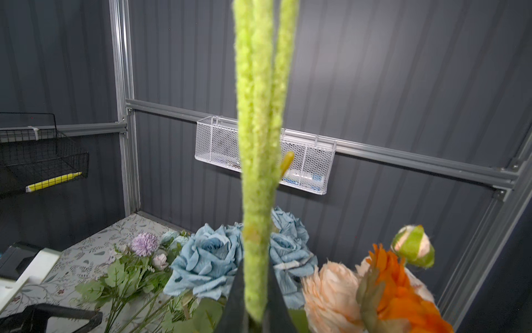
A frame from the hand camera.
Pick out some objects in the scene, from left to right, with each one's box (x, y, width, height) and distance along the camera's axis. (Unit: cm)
- yellow marker: [25, 172, 57, 21], 47.0 cm
- purple artificial flower: [132, 233, 26, 24], 50.2 cm
- blue artificial rose: [161, 231, 28, 19], 69.0 cm
- blue artificial rose: [163, 223, 80, 77], 17.6 cm
- white mesh basket: [195, 116, 141, 79], 57.3 cm
- blue artificial rose: [270, 207, 48, 102], 19.9 cm
- peach artificial flower: [302, 262, 62, 71], 16.4 cm
- orange artificial flower: [367, 244, 86, 89], 10.2 cm

